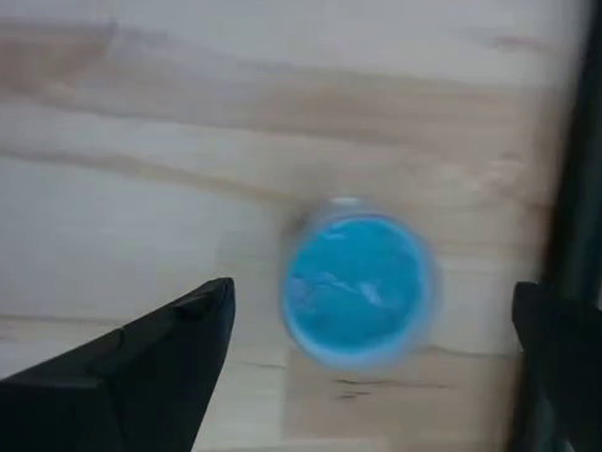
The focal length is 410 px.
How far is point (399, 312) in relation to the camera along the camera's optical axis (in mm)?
142

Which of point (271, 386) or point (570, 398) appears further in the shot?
point (271, 386)

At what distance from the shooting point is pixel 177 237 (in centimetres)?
16.5

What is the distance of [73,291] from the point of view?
16.7cm

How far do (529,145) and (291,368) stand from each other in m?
0.140

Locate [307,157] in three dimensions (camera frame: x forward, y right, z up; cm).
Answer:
(16.2, 0.3, 2.7)

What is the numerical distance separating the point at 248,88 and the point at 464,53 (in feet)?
0.281

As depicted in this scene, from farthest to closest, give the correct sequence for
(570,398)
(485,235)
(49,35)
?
(485,235) > (49,35) > (570,398)

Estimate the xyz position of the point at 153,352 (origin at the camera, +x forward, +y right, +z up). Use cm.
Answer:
(7.1, -2.5, -2.1)

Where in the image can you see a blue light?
(359, 285)

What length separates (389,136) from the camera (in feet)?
0.529

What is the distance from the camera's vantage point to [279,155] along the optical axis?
16.1cm

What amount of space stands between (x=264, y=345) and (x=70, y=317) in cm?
7.7

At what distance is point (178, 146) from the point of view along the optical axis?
0.159 m

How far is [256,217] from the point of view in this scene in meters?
0.165

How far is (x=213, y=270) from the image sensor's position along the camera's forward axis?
16.8 centimetres

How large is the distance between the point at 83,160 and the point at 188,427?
0.372 feet

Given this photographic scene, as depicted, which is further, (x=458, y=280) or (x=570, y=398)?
(x=458, y=280)
